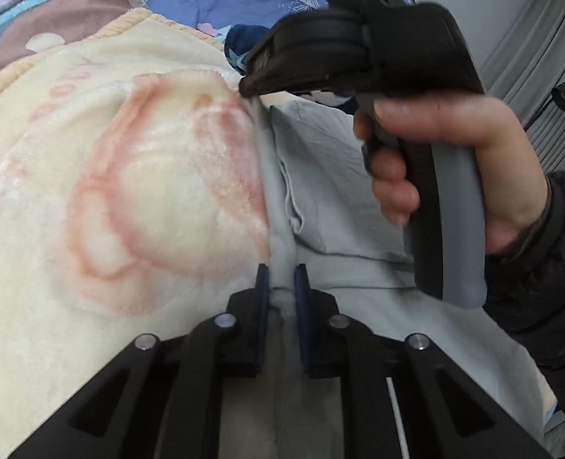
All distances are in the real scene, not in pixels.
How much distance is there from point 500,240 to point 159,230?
6.19 inches

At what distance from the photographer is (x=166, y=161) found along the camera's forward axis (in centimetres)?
13.7

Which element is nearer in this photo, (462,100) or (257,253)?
(462,100)

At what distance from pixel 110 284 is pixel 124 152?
0.084m

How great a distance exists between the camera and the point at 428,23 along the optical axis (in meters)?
0.053

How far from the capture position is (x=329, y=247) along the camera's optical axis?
154 millimetres

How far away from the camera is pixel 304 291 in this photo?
0.347 feet

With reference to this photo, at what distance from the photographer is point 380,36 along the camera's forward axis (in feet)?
0.221

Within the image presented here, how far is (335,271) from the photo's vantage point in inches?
5.80

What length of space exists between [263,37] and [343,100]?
9.89 inches

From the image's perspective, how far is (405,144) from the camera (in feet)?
0.348

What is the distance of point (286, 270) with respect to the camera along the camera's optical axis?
0.409ft

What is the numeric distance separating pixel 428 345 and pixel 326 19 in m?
0.119

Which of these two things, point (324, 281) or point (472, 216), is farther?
point (324, 281)

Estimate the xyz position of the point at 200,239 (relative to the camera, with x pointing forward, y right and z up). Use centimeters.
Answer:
(11.9, -3.9, -0.5)

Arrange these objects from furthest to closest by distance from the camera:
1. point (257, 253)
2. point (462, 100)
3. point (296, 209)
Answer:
point (296, 209) → point (257, 253) → point (462, 100)

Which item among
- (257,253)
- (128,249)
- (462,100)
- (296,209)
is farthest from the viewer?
(296,209)

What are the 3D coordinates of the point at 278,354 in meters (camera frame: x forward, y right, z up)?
(0.102, -0.002, -0.054)

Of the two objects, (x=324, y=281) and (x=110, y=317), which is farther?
(x=324, y=281)

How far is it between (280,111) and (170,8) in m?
0.723

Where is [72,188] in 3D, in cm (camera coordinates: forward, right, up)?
(10.0, -10.9, 1.8)

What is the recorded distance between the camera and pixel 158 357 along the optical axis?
0.069 meters

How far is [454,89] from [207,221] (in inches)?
5.07
